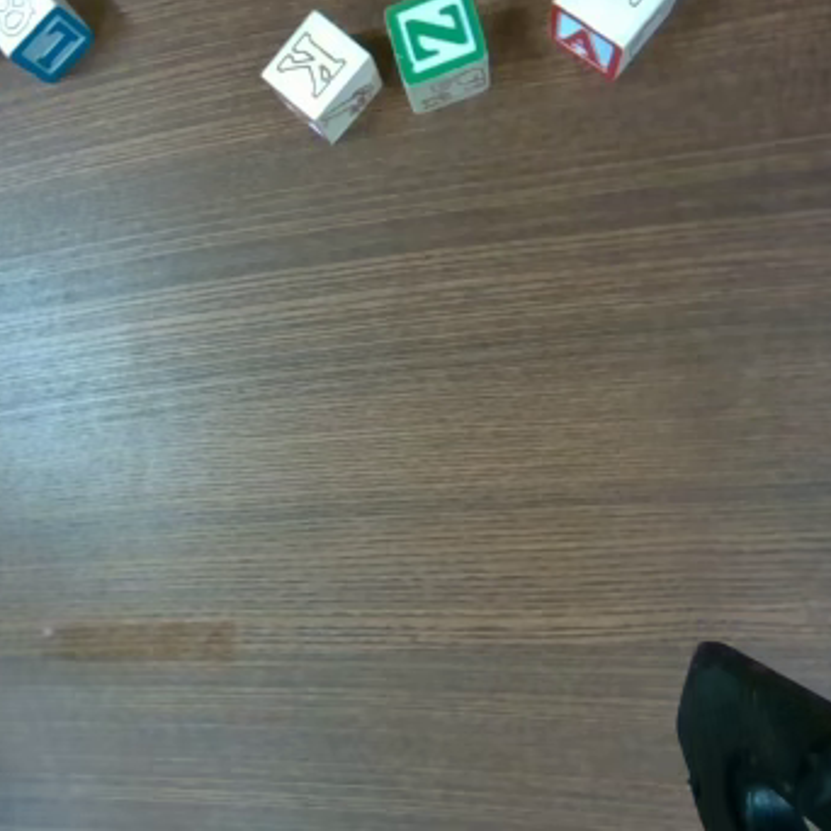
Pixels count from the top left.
Teleop here, how wide is the cream cube at (321, 74) so I can set the jaws?

Looks like 1.4 inches.

